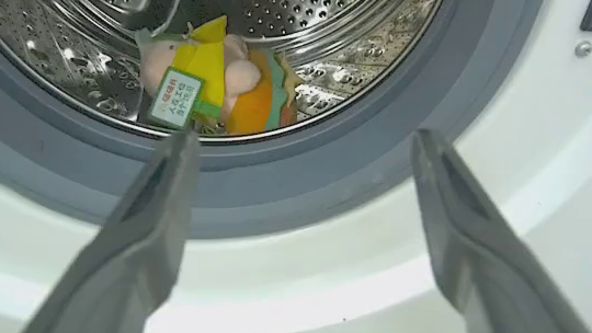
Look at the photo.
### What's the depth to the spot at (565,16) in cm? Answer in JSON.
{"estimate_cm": 26.7}

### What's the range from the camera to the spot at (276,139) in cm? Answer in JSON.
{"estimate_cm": 39.4}

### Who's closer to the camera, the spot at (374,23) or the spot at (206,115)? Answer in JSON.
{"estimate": "spot at (206,115)"}

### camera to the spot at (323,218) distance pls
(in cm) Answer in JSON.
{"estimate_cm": 34.7}

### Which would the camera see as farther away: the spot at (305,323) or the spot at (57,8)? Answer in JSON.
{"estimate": "spot at (57,8)"}

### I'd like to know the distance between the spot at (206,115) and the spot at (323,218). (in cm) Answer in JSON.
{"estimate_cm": 20.5}

